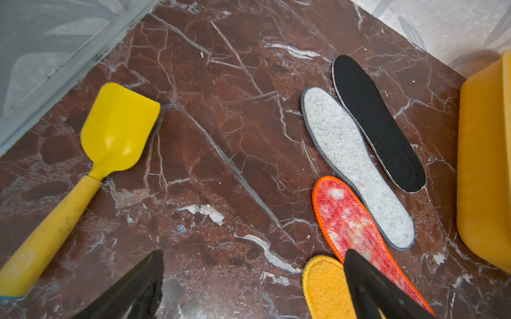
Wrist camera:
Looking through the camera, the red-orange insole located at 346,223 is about 0.24 m away.
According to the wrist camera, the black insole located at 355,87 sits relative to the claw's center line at 0.05 m up.
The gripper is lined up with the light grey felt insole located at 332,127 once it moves 0.12 m to the right and 0.00 m up.
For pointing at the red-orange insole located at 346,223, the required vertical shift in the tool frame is down.
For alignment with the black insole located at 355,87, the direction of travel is right.
